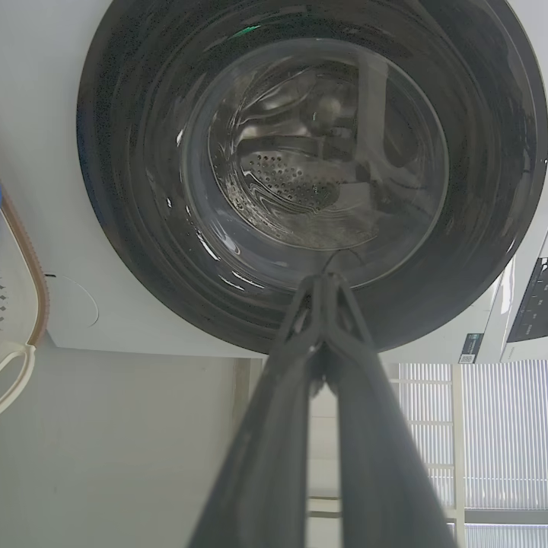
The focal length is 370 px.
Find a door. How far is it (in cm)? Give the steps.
Location: (124, 189)
Endpoints: (83, 176), (543, 176)
Apparent size = 543 - 83 = 460 px
Physical size ≈ 49.1 cm
Distance from the camera = focal length * physical size / apparent size = 370 * 49.1 / 460 = 39.5 cm
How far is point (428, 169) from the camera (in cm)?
44.3
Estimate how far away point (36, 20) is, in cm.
35.9
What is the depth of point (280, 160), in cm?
47.1
